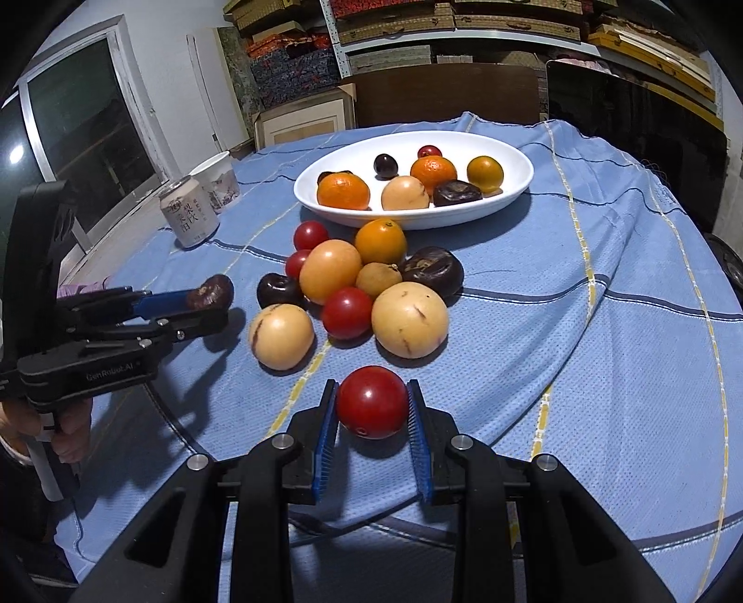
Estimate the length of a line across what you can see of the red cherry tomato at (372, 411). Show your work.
Physical size ≈ 3.0 cm
Endpoints: (372, 365), (372, 439)
Size in the image = 439 − 365 = 74 px
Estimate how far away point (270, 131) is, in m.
1.269
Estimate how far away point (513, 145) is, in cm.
35.5
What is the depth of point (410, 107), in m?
1.018
